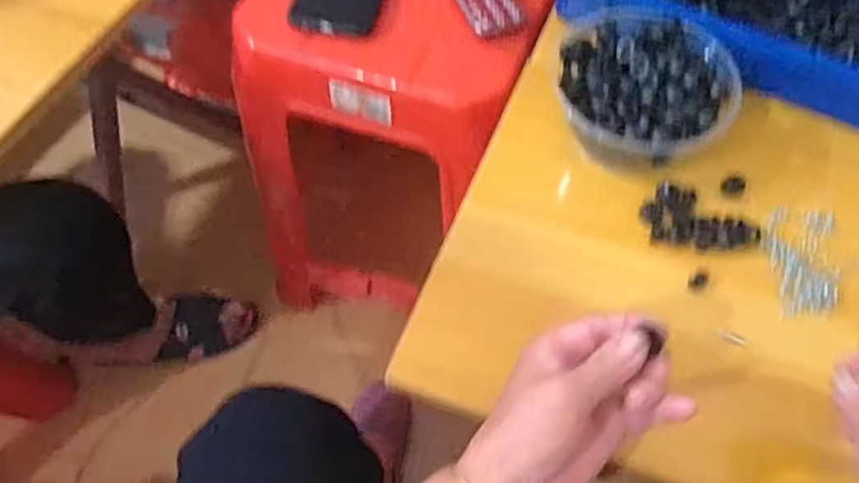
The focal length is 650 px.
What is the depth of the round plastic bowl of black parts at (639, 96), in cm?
48.1
